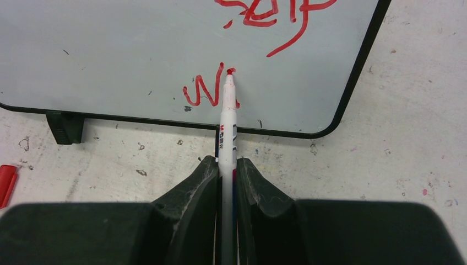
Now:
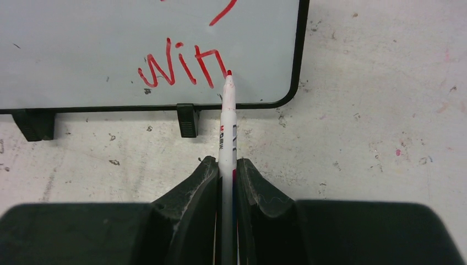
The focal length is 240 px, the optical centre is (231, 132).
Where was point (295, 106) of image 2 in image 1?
[327, 135]
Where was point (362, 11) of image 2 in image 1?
[401, 48]
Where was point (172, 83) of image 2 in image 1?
[214, 104]
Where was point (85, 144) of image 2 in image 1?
[113, 151]
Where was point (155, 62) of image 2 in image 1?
[203, 83]
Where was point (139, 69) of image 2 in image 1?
[185, 87]
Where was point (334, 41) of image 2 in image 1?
[371, 74]
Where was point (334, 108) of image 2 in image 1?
[365, 141]
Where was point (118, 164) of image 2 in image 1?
[145, 174]
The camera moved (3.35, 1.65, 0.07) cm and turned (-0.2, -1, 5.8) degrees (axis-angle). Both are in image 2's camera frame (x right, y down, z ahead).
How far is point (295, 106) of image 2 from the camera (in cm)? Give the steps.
In image 1: (327, 135)
Lens distortion: small
With the camera's turn undone = (327, 135) rotated by (0.2, 1, -5.8) degrees = (332, 124)
Parallax in x = 332 − 295 = 37 px
Pixels from centre = 332 − 231 = 101 px
Depth = (focal length × move right − pixels from centre × move ahead) / parallax = (240 × 3.35 − 101 × 0.07) / 37 = (804 − 7.07) / 37 = 796.93 / 37 = 21.5 cm
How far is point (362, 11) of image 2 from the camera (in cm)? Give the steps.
In image 1: (401, 48)
Lens distortion: small
With the camera's turn undone = (401, 48) rotated by (0.2, 1, -5.8) degrees = (398, 29)
Parallax in x = 398 − 362 = 36 px
Pixels from centre = 398 − 231 = 167 px
Depth = (focal length × move right − pixels from centre × move ahead) / parallax = (240 × 3.35 − 167 × 0.07) / 36 = (804 − 11.69) / 36 = 792.31 / 36 = 22.0 cm
